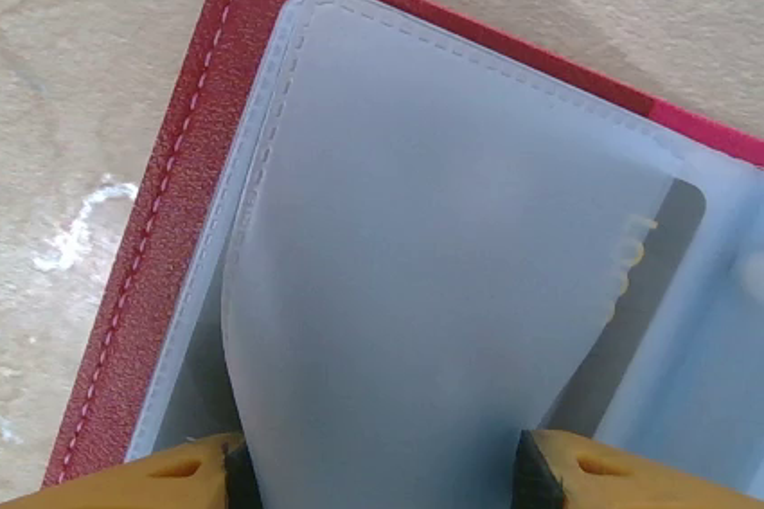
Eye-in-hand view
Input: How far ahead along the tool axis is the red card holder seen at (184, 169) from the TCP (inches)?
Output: 0.9in.
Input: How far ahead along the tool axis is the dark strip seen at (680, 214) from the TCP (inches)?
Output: 0.5in.
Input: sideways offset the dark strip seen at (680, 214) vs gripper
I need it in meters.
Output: Right 0.037m.
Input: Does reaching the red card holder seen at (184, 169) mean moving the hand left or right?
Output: Left.
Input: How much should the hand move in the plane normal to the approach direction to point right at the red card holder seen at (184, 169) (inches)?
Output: Left 1.2in, up 1.3in.
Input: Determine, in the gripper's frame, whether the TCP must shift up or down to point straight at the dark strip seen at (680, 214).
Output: Up.
